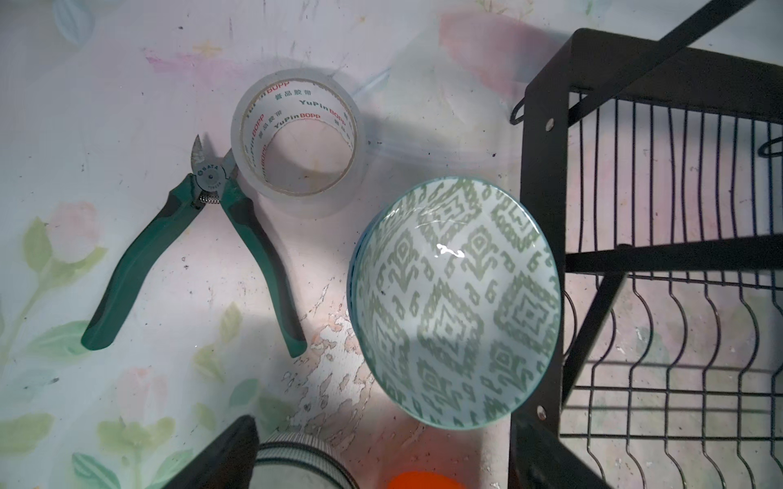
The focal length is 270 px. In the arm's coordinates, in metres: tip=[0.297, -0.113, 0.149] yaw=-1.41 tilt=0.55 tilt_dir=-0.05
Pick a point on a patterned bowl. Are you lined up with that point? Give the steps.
Patterned bowl: at (457, 304)
Spot straight below the gripper: (357, 343)
Error right in the image: about 0.069 m
Error up in the image: about 0.032 m
Image right, in the arm's axes = (cos(yaw), sin(yaw)) = (cos(-1.41), sin(-1.41)) = (0.160, -0.987)
Image up, in the arm's axes = (-sin(yaw), cos(yaw)) = (0.987, 0.160)
Move = error right * image right + error up * image up = 0.069 * (0.160, -0.987) + 0.032 * (0.987, 0.160) = (0.043, -0.063) m
New position = tip + move = (0.297, -0.113) + (0.043, -0.063) = (0.340, -0.176) m
Length of the move = sqrt(0.043^2 + (-0.063)^2) = 0.076 m
Lined up (within 0.02 m)? 0.076 >= 0.02, so no
